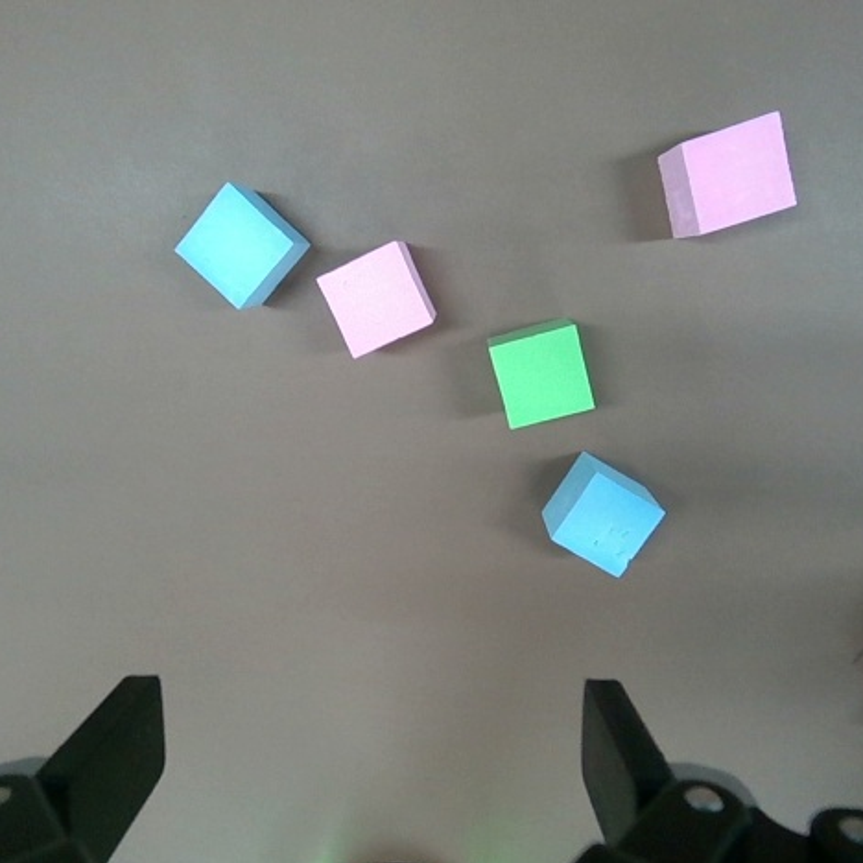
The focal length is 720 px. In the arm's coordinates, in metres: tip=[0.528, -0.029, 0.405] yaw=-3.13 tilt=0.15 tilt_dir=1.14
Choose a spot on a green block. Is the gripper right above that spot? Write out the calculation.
Green block: pixel (541, 369)
Going straight down, the gripper lands at: (436, 414)
Gap right in the image ≈ 0.074 m
Gap up in the image ≈ 0.042 m
Image right, in the arm's axes = (cos(yaw), sin(yaw)) = (cos(-3.13), sin(-3.13)) = (-1.000, -0.012)
Image up, in the arm's axes = (-sin(yaw), cos(yaw)) = (0.012, -1.000)
Move = gap right × image right + gap up × image up = 0.074 × (-1.000, -0.012) + 0.042 × (0.012, -1.000) = (-0.073, -0.043) m
Target = tip + move = (0.528, -0.029) + (-0.073, -0.043) = (0.455, -0.072) m
Length of the move = √((-0.073)² + (-0.043)²) = 0.085 m
Lined up (within 0.02 m)? 0.085 ≥ 0.02, so no
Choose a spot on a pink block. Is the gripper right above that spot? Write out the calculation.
Pink block: pixel (729, 176)
Going straight down, the gripper lands at: (436, 414)
Gap right in the image ≈ 0.193 m
Gap up in the image ≈ 0.165 m
Image right, in the arm's axes = (cos(yaw), sin(yaw)) = (cos(-3.13), sin(-3.13)) = (-1.000, -0.012)
Image up, in the arm's axes = (-sin(yaw), cos(yaw)) = (0.012, -1.000)
Move = gap right × image right + gap up × image up = 0.193 × (-1.000, -0.012) + 0.165 × (0.012, -1.000) = (-0.191, -0.167) m
Target = tip + move = (0.528, -0.029) + (-0.191, -0.167) = (0.337, -0.196) m
Length of the move = √((-0.191)² + (-0.167)²) = 0.254 m
Lined up (within 0.02 m)? 0.254 ≥ 0.02, so no
